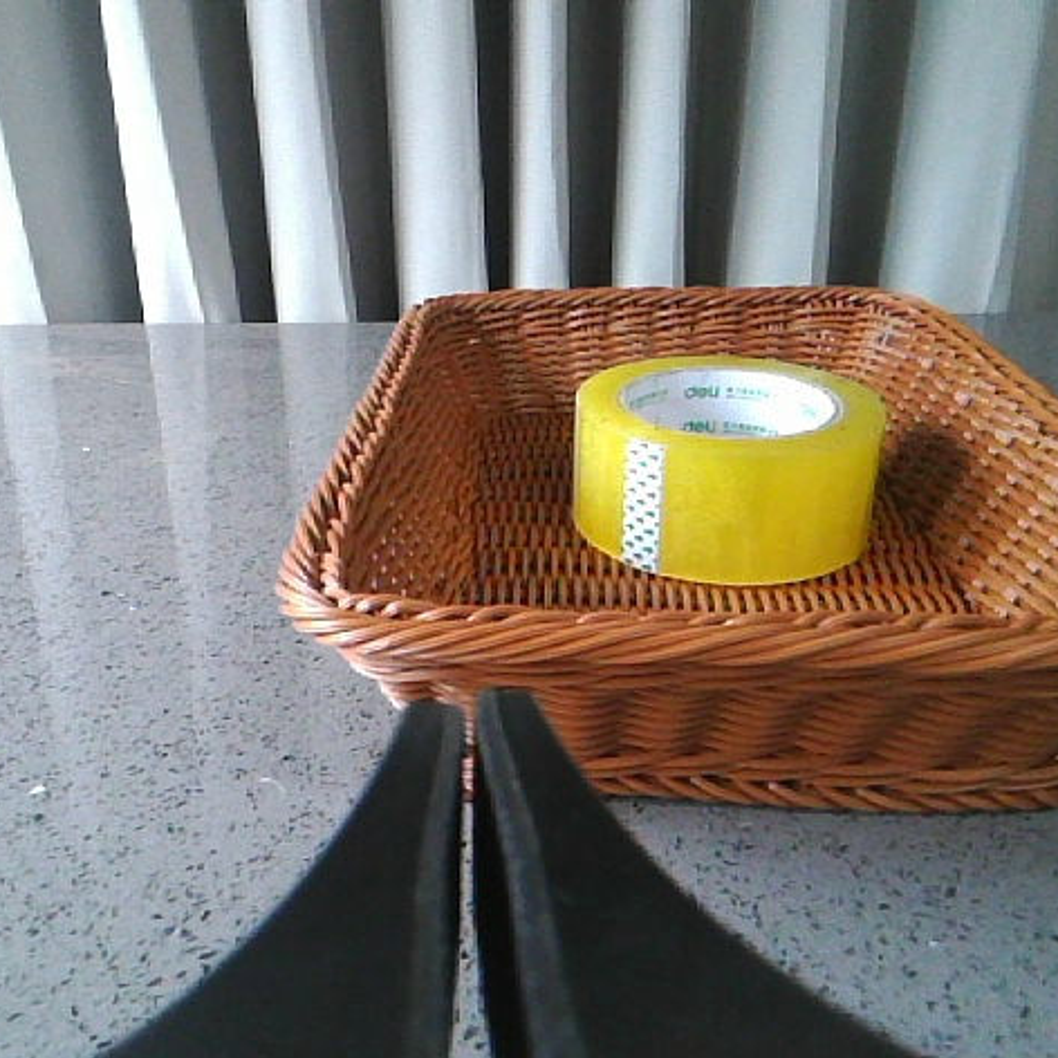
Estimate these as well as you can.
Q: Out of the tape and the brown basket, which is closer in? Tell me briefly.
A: Depth-wise, of the tape and the brown basket, the nearer is the brown basket.
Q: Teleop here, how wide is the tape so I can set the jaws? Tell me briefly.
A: Edge to edge, the tape spans 105 mm.
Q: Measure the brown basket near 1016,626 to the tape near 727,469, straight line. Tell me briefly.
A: Going straight from the brown basket near 1016,626 to the tape near 727,469 covers 131 mm.
